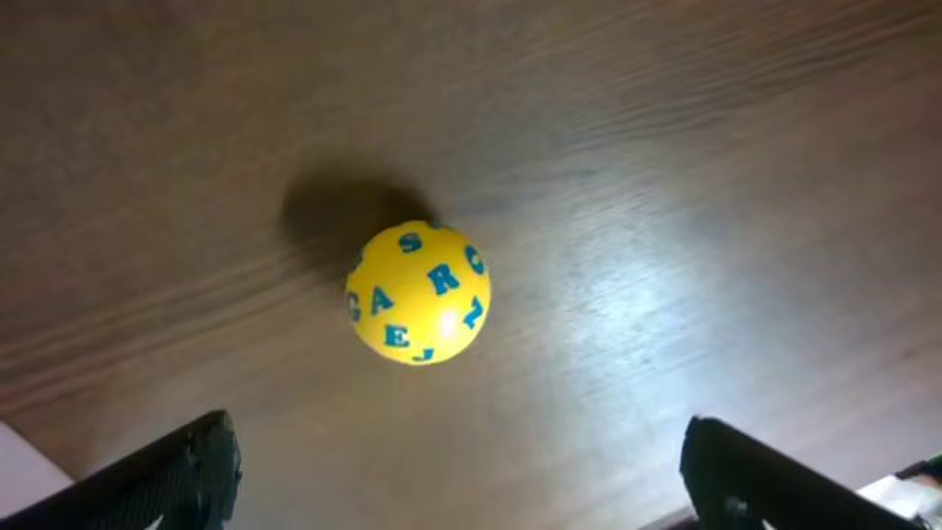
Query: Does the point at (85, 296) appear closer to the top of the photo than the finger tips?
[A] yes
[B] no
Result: A
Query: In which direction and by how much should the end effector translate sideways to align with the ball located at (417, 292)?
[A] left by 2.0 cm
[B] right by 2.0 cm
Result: A
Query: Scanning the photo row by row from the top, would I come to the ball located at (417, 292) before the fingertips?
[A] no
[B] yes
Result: B
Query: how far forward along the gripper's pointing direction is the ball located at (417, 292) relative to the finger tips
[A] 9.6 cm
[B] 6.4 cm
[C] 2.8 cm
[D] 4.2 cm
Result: A
